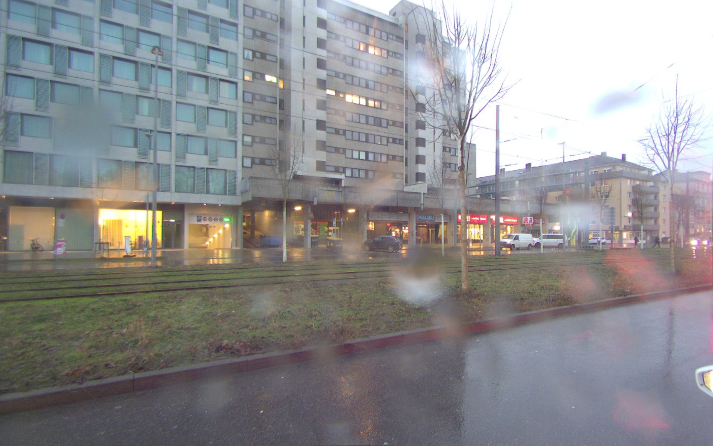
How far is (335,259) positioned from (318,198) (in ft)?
77.2

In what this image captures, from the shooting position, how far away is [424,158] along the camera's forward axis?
60578 mm

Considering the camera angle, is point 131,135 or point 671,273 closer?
point 671,273

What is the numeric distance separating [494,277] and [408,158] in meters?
52.9

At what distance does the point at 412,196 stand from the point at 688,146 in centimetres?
3394

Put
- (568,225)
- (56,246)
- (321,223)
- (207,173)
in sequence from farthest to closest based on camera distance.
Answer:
(568,225) > (321,223) > (207,173) > (56,246)

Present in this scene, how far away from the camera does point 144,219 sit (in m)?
34.0

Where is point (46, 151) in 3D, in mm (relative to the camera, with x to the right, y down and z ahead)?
(-24610, -5584, 28736)

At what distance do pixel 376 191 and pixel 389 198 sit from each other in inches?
79.7

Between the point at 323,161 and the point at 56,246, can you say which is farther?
the point at 323,161

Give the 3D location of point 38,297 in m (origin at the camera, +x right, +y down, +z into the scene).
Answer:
(-6.00, 1.28, 6.83)

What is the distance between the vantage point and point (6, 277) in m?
9.59

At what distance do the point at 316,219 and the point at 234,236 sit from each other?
11.8 metres

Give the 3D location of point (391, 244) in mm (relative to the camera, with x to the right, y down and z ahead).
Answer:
(3258, 1824, 37216)

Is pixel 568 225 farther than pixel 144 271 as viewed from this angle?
Yes

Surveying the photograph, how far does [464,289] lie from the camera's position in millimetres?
7451

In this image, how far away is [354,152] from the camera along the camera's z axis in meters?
56.7

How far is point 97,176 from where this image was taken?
30596mm

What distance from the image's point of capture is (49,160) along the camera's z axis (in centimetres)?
2906

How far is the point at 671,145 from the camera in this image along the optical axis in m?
12.5

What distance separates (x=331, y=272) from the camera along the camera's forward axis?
11.4m

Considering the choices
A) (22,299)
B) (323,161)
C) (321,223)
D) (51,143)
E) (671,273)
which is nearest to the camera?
(22,299)

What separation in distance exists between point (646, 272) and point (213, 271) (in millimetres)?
14183
